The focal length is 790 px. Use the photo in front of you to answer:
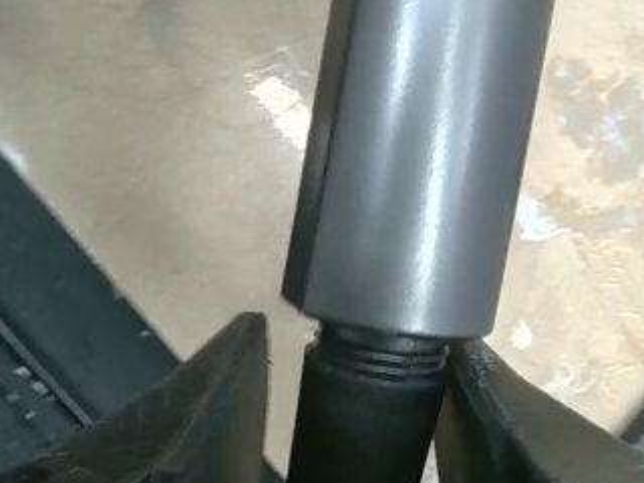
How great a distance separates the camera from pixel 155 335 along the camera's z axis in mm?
288

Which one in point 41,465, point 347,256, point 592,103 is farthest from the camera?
point 592,103

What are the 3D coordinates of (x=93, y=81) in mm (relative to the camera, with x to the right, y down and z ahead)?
(-78, -55, 273)

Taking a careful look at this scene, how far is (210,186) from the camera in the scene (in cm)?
28.5

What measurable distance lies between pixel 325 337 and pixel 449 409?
0.104ft

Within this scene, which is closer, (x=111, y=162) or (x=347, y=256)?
(x=347, y=256)

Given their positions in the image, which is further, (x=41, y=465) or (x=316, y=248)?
(x=316, y=248)

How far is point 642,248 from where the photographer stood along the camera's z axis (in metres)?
0.328

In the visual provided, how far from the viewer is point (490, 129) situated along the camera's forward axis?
0.381 ft

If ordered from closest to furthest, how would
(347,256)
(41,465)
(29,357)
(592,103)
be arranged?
(41,465) → (347,256) → (29,357) → (592,103)

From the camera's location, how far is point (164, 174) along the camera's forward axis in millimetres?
281

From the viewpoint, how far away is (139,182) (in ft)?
0.917

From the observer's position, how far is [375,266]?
11.6 centimetres

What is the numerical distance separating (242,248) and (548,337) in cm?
13.1

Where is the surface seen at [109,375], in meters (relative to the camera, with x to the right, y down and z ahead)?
(-0.075, 0.048, 0.285)

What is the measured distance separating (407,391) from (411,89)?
4.5 centimetres

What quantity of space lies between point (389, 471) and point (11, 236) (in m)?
0.195

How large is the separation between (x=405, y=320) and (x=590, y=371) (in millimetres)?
238

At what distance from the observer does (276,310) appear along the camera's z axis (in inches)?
11.62

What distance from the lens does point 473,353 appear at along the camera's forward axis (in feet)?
0.387

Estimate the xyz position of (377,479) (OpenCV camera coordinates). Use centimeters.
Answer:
(0.9, 3.6, 12.1)

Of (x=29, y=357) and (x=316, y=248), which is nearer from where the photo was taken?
(x=316, y=248)

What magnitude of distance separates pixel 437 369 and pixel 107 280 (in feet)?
0.616
